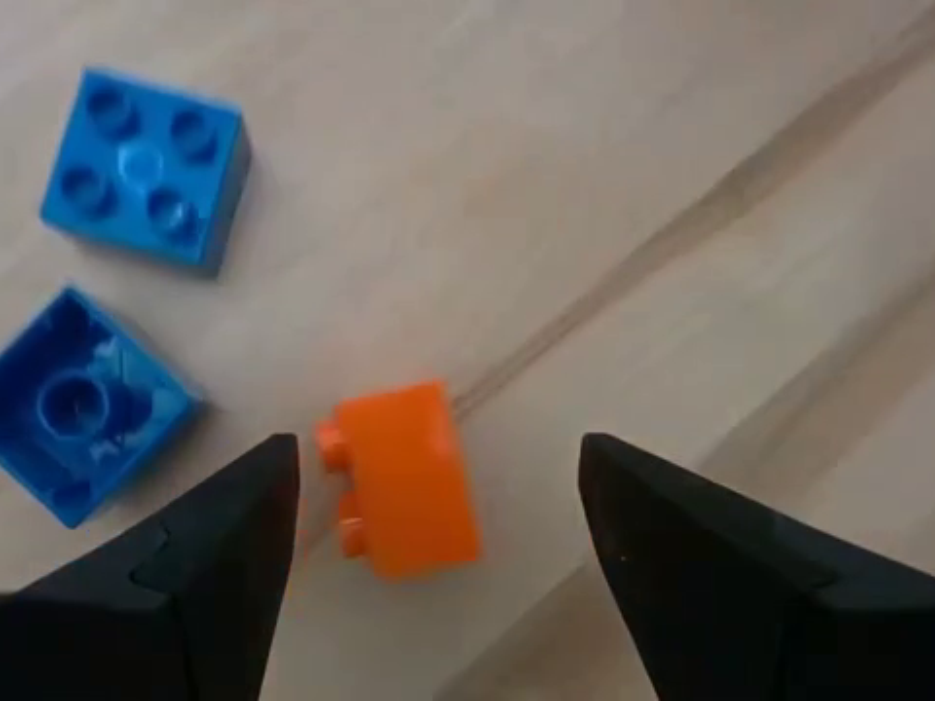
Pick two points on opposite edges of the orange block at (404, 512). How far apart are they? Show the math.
Physical size ≈ 3.6 cm
Edges: (377, 394), (419, 576)
Apparent size = √((419 − 377)² + (576 − 394)²) = 187 px
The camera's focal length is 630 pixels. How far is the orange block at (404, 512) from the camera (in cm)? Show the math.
Distance = focal length × physical size / apparent size = 630 × 3.6 / 187 = 12.1 cm
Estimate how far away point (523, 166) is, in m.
0.155
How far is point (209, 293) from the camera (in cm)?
14.6
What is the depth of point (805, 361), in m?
0.160
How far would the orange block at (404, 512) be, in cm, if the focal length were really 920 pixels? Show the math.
Distance = focal length × physical size / apparent size = 920 × 3.6 / 187 = 17.7 cm
